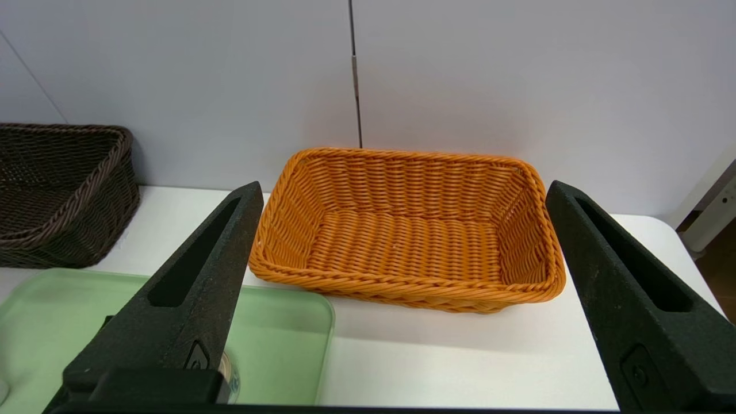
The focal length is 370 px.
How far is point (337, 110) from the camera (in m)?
0.440
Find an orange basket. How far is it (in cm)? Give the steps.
Pixel: (410, 229)
Edges: (405, 305), (413, 152)
Apparent span = sqrt((413 - 405)^2 + (305 - 152)^2) = 153 px
Real span ≈ 18.2 cm
Depth = focal length * real span / apparent span = 370 * 18.2 / 153 = 44.0 cm
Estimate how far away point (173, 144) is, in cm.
51.1
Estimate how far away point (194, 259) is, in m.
0.086
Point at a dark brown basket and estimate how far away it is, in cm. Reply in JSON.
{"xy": [72, 168], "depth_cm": 53.0}
